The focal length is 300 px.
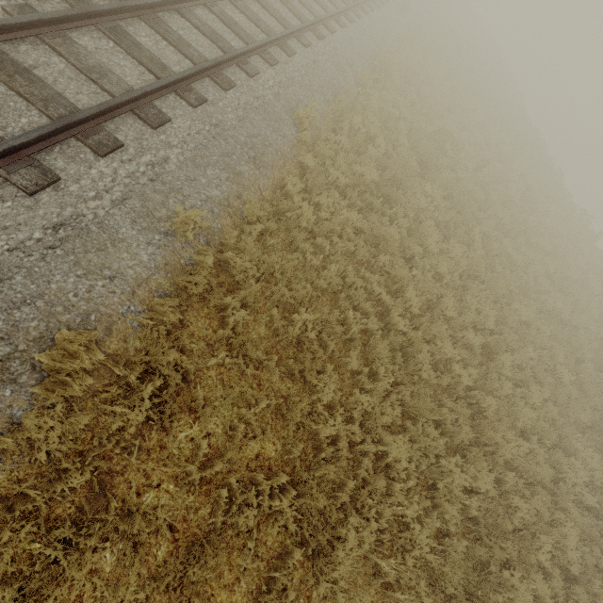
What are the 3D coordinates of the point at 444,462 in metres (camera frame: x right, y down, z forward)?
(2.46, 2.77, 5.20)

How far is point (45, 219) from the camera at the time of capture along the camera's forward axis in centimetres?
353

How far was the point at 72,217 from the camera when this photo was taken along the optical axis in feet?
12.3

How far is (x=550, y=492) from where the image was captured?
6797 millimetres

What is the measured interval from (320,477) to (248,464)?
1.05 m

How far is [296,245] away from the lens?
6031 mm

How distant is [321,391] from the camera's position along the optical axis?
4.82m

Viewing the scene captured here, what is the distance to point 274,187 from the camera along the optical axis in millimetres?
6492

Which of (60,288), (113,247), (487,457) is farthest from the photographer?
(487,457)

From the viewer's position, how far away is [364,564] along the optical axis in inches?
173

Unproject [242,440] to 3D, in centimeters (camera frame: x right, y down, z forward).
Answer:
(-82, 195, 422)

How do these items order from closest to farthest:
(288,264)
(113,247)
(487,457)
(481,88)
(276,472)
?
(113,247) → (276,472) → (288,264) → (487,457) → (481,88)

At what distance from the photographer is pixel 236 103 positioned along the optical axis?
6.22m

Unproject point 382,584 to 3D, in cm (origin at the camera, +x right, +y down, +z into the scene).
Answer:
(119, 413, 440)

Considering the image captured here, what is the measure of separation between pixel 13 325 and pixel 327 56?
36.4 feet

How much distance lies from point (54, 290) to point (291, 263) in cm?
331

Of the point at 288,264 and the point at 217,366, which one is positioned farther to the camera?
the point at 288,264

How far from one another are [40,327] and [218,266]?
2.51 meters

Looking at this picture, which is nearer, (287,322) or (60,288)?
(60,288)

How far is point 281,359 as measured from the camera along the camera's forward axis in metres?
5.08

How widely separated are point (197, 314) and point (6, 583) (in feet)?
10.5

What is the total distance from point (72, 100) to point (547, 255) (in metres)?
17.3
